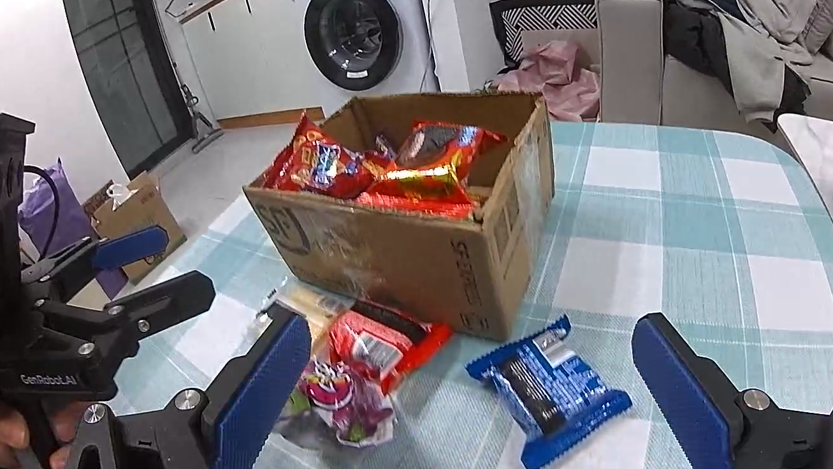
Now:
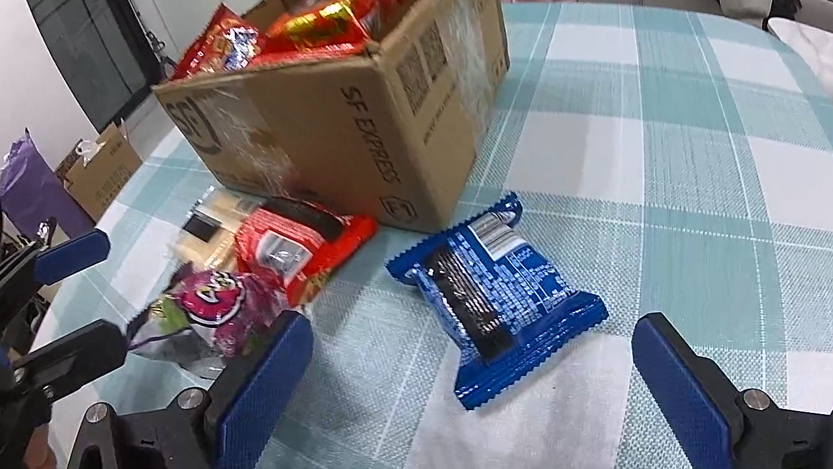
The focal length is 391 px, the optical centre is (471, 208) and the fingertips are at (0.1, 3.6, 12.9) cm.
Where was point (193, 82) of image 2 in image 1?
[296, 199]
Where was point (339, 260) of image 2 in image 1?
[422, 359]
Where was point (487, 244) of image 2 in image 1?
[548, 355]
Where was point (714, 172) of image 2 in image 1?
[718, 289]
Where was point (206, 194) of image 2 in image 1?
[282, 283]
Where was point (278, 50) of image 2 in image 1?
[388, 193]
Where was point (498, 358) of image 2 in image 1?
[554, 436]
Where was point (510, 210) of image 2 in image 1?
[562, 328]
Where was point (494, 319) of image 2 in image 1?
[553, 409]
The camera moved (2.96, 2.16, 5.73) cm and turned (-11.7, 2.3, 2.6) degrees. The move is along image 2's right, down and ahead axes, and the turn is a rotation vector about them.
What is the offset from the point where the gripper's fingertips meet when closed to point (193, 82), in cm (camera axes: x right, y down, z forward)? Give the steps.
Same point in image 1: (296, 199)
Lens distortion: too large to triangulate
Depth ≈ 16.9 cm
Right of the camera ≈ -15.5 cm
Down from the camera ≈ -7.0 cm
Offset = (right, down, depth) - fingertips = (-15.5, -7.0, 16.9) - (0.1, 3.6, 12.9) = (-15.6, -10.6, 4.0) cm
Between the fingers? no
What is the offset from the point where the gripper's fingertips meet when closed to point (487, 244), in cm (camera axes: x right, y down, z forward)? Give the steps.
Same point in image 1: (548, 355)
Lens distortion: too large to triangulate
Depth ≈ 15.8 cm
Right of the camera = (x - centre x) * depth / focal length = (487 - 471) * 15.8 / 391 = 0.6 cm
Down from the camera = (y - centre y) * depth / focal length = (244 - 208) * 15.8 / 391 = 1.5 cm
Offset = (right, down, depth) - fingertips = (0.6, 1.5, 15.8) - (0.1, 3.6, 12.9) = (0.5, -2.1, 2.9) cm
Between the fingers? no
